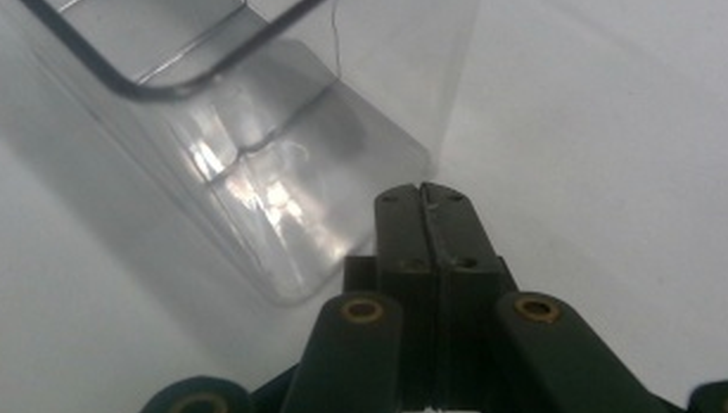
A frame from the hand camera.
camera range to the spot at pixel column 247, row 276	13 centimetres
depth of the spot at pixel column 356, row 240	13 centimetres
distance the spot at pixel column 354, row 110 to the spot at pixel column 518, row 390	10 centimetres
est. distance the spot at pixel column 584, row 103 to the spot at pixel column 356, row 240	8 centimetres
measured distance the spot at pixel column 235, row 326 to the spot at pixel column 58, row 124	8 centimetres
